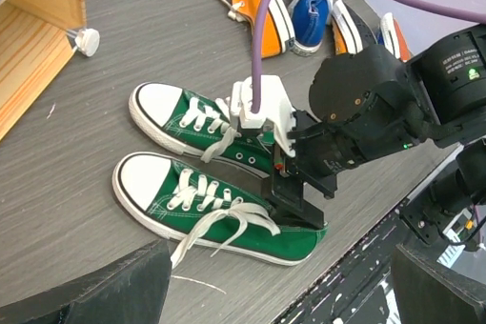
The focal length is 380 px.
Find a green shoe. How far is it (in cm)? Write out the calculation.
Position in the image: (182, 204)
Endpoints: (112, 184), (291, 265)
Apparent size = sqrt((291 - 112)**2 + (265 - 184)**2) = 196 px
True size ~ 23.6 cm
Distance from the camera = focal length * true size / apparent size = 380 * 23.6 / 196 = 45.8 cm
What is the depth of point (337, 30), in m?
0.67
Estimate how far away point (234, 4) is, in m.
0.62
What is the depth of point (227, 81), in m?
0.58
